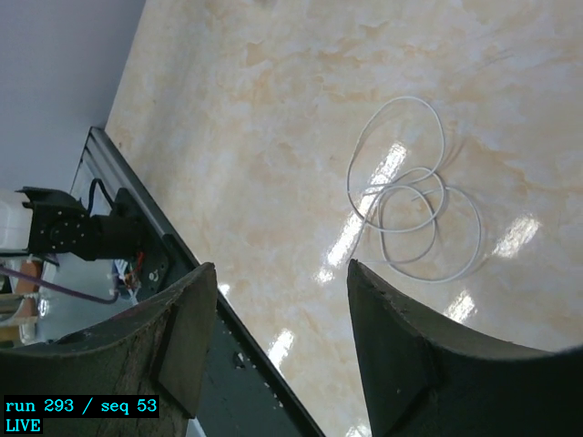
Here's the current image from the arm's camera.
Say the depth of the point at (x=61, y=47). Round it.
The point at (x=61, y=47) lies at roughly 59 centimeters from the camera.
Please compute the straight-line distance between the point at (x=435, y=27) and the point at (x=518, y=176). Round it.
A string stretched from the point at (x=435, y=27) to the point at (x=518, y=176) would measure 13 centimeters.
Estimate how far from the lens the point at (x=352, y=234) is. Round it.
The camera sees the point at (x=352, y=234) at a depth of 30 centimeters.
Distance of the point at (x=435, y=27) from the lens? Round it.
In camera coordinates, the point at (x=435, y=27) has a depth of 26 centimeters.
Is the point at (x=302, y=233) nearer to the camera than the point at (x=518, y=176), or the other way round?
Comparing the point at (x=518, y=176) and the point at (x=302, y=233), the smaller distance from the camera belongs to the point at (x=518, y=176).
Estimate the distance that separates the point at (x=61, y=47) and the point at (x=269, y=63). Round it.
The distance of the point at (x=61, y=47) from the point at (x=269, y=63) is about 44 centimeters.
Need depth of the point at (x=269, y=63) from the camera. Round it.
As far as I can tell, the point at (x=269, y=63) is 38 centimeters from the camera.
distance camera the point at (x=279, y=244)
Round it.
In this image, the depth of the point at (x=279, y=244) is roughly 35 centimeters.
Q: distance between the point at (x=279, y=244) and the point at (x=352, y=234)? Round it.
The segment joining the point at (x=279, y=244) and the point at (x=352, y=234) has a length of 8 centimeters.
